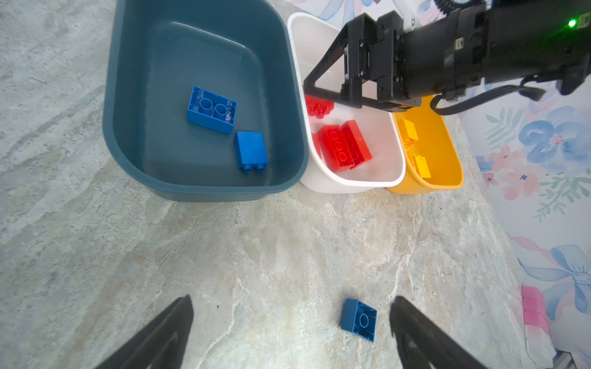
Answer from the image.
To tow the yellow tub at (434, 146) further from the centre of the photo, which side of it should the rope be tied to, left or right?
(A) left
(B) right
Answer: B
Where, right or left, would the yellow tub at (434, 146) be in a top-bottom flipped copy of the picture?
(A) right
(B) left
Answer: A
